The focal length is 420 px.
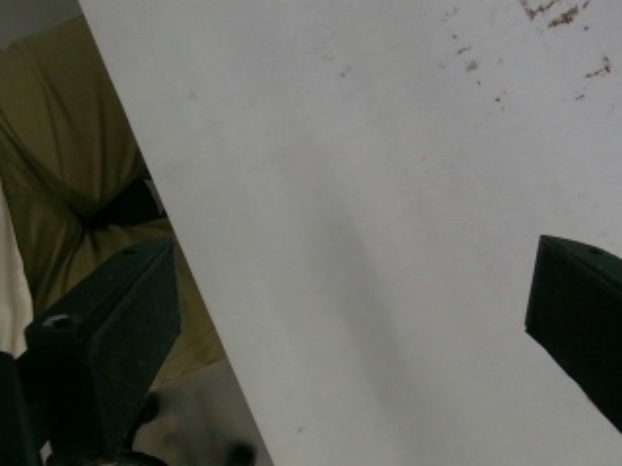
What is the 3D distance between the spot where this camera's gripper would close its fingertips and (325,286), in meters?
0.111

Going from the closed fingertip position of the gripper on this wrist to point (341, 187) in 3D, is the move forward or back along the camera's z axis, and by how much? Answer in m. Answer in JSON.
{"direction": "forward", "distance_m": 0.113}

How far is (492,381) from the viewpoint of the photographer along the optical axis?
208 millimetres

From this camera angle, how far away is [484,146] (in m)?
0.219

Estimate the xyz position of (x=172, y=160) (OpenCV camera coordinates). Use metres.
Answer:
(-0.078, -0.041, 0.237)

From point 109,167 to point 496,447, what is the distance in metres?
0.405

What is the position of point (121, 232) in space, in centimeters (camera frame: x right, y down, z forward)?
(-19.0, -0.1, 42.4)

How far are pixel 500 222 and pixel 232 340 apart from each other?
152 mm

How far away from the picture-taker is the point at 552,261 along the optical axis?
0.289 feet

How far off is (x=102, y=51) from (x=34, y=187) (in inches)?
7.44

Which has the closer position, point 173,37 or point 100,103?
point 173,37

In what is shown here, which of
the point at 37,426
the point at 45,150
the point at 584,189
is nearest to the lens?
the point at 37,426

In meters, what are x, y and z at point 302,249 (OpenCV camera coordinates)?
(-0.005, 0.009, 0.224)

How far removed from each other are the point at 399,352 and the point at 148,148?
0.176 meters

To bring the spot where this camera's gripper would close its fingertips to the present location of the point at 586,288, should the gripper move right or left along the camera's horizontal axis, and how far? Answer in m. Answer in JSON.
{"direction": "right", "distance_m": 0.042}

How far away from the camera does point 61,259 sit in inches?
14.74

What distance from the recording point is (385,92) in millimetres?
227

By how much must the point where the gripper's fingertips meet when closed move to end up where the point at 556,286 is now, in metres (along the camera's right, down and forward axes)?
(0.042, 0.005, -0.025)

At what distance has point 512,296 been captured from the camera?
0.211 m

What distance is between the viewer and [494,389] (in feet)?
0.682

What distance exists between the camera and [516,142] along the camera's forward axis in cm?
21.7

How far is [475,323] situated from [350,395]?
7.3 centimetres

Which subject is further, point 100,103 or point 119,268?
point 100,103

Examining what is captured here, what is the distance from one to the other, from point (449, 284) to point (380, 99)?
0.342 feet

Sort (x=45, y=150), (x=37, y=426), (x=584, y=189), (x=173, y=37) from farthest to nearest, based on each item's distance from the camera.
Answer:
(x=45, y=150) > (x=173, y=37) > (x=584, y=189) > (x=37, y=426)

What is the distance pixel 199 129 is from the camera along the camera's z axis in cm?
23.7

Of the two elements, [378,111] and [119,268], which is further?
[378,111]
